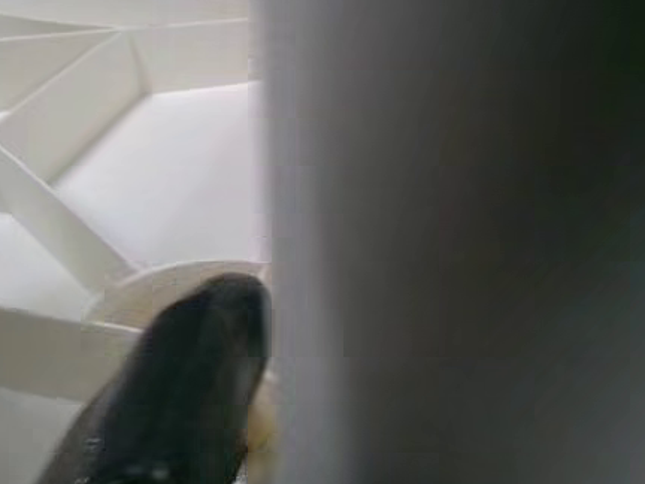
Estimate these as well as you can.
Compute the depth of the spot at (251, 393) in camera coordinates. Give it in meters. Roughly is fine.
0.07
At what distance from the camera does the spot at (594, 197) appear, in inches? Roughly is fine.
2
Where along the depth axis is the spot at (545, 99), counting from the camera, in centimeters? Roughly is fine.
4
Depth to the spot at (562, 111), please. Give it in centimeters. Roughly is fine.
4
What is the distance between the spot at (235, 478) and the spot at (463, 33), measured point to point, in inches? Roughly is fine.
2
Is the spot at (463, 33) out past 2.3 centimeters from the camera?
Yes
